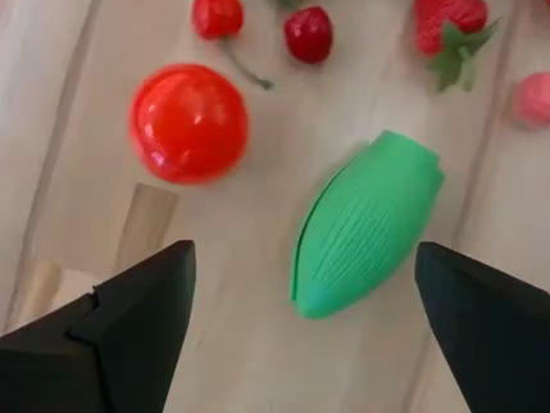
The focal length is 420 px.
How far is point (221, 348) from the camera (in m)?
0.212
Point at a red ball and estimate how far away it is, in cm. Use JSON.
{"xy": [189, 123], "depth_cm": 17.4}
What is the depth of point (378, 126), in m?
0.211
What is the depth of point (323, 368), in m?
0.212
